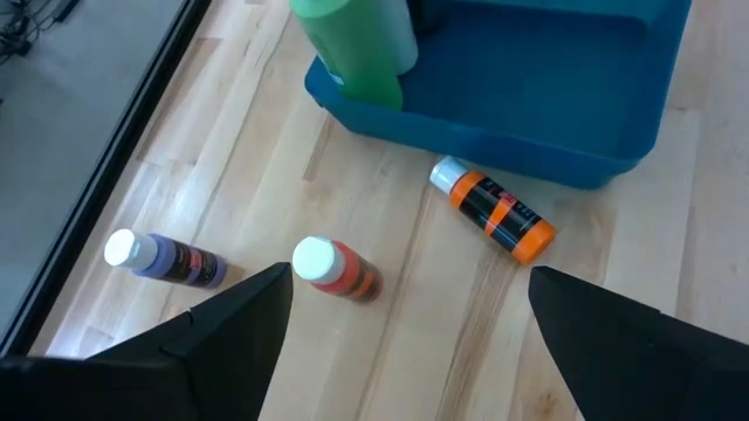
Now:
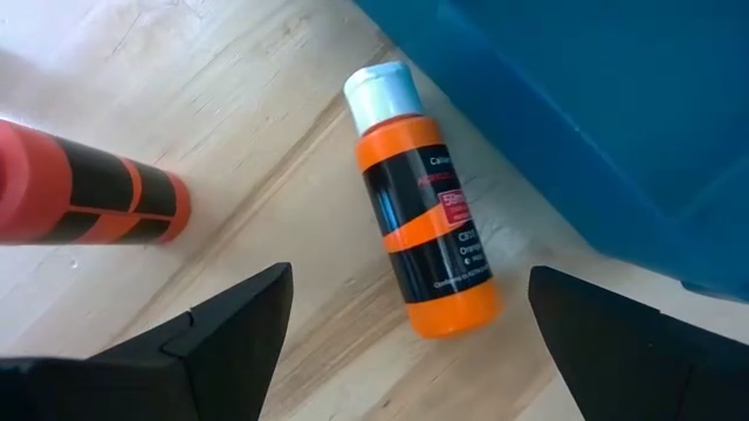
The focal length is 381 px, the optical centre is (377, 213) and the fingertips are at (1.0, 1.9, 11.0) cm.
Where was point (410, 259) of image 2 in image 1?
[500, 228]
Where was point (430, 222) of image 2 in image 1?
[500, 208]
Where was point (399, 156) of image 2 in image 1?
[470, 191]
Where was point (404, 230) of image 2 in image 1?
[491, 219]
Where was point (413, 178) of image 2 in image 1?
[482, 196]
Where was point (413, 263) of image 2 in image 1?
[503, 229]
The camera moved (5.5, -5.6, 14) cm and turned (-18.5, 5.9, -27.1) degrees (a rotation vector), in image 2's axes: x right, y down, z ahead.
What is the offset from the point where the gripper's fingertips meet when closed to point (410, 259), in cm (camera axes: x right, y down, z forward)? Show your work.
Same point in image 1: (500, 228)
Lens distortion: small
Corrected for the turn = (500, 228) rotated by (18.5, -5.9, 27.1) degrees = (469, 154)
Shift in y = 154 - 259 = -105 px
Pixels from centre = 154 - 213 = -59 px
Depth = (focal length * move down - pixels from centre * move ahead) / shift = (381 * (-5.6) - (-59) * 14) / (-105) = (-2133.6 - (-826)) / (-105) = -1307.6 / (-105) = 12.5 cm
Right of the camera = (x - centre x) * depth / focal length = (410 - 377) * 12.5 / 381 = 1.1 cm
Down from the camera = (y - centre y) * depth / focal length = (259 - 213) * 12.5 / 381 = 1.5 cm
From the fingertips = (right, down, depth) - fingertips = (1.1, 1.5, 12.5) - (1.0, 1.9, 11.0) = (0.1, -0.4, 1.5) cm
Between the fingers? no
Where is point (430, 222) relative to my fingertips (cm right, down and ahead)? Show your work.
Same point in image 1: (500, 208)
Lens distortion: small
Corrected for the turn = (500, 208) rotated by (18.5, -5.9, 27.1) degrees = (480, 136)
Shift in y = 136 - 222 = -86 px
Pixels from centre = 136 - 213 = -77 px
Depth = (focal length * move down - pixels from centre * move ahead) / shift = (381 * (-5.6) - (-77) * 14) / (-86) = (-2133.6 - (-1078)) / (-86) = -1055.6 / (-86) = 12.3 cm
Right of the camera = (x - centre x) * depth / focal length = (430 - 377) * 12.3 / 381 = 1.7 cm
Down from the camera = (y - centre y) * depth / focal length = (222 - 213) * 12.3 / 381 = 0.3 cm
From the fingertips = (right, down, depth) - fingertips = (1.7, 0.3, 12.3) - (1.0, 1.9, 11.0) = (0.7, -1.6, 1.3) cm
Between the fingers? no
